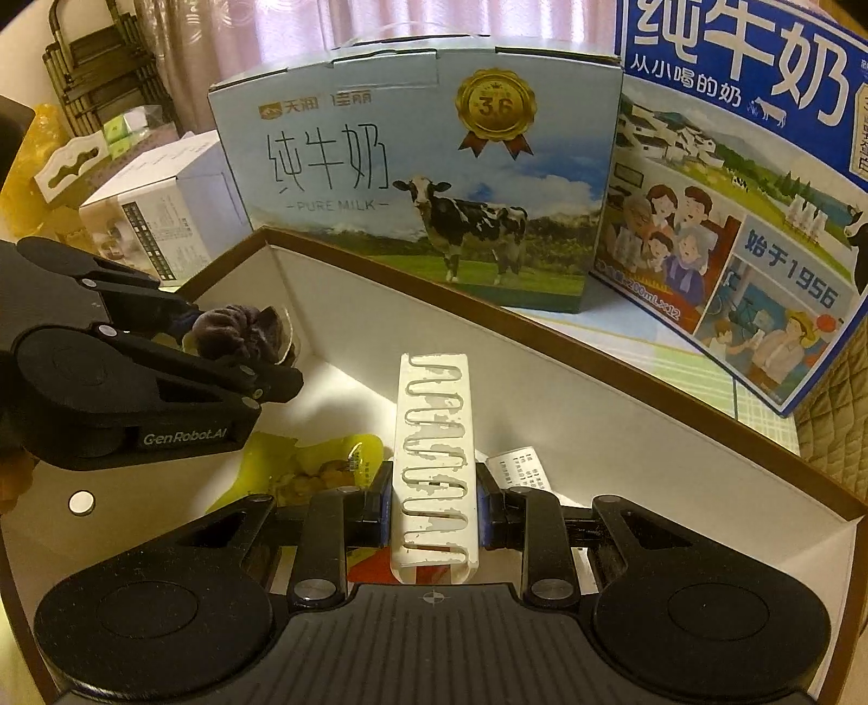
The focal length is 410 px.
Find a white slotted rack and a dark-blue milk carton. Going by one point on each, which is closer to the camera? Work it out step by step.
White slotted rack: pixel (434, 444), depth ≈ 12.7 cm
Dark-blue milk carton: pixel (759, 190), depth ≈ 17.1 cm
Depths: 12.7 < 17.1
Closer: white slotted rack
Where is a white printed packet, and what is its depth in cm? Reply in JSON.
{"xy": [521, 466], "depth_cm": 19.5}
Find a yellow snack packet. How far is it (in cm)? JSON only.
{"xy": [321, 466], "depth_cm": 22.8}
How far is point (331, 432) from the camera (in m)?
0.26
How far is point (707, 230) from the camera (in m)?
0.22
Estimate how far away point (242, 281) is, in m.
0.22
